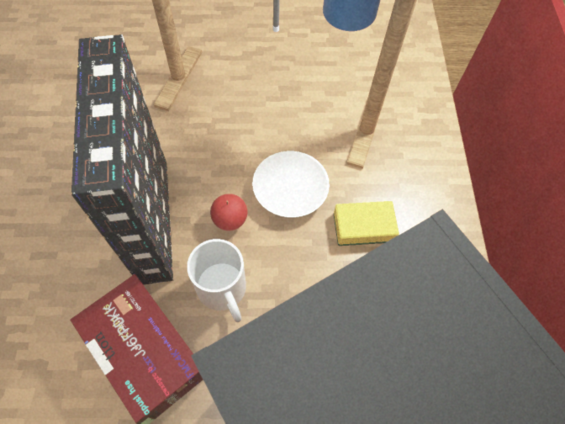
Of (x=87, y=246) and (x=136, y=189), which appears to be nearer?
(x=136, y=189)

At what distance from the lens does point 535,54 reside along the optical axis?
3.140 ft

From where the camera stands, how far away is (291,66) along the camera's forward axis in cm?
96.2

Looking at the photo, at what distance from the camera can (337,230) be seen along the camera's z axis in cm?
78.1

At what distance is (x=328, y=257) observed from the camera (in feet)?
2.553

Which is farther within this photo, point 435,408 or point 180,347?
point 180,347

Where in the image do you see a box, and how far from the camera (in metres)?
(138, 350), 0.642 metres

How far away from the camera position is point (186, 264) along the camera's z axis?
765 millimetres

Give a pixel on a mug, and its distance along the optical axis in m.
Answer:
[218,273], 0.755 m

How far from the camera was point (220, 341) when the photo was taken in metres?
0.425

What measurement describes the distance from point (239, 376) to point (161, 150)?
0.485m

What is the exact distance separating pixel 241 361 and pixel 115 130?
28.4cm

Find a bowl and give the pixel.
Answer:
[290,183]

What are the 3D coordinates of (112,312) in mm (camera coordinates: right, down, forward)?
(-238, 141, 664)

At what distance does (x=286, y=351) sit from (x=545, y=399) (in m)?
0.223

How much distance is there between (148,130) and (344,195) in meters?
0.344

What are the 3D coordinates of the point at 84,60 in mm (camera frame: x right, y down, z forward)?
(-237, -181, 566)

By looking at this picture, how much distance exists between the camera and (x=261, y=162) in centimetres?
82.3

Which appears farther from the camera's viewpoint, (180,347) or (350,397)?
(180,347)

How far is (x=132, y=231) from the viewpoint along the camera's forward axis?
1.901ft

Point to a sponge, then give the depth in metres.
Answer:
[365,223], 0.770 metres
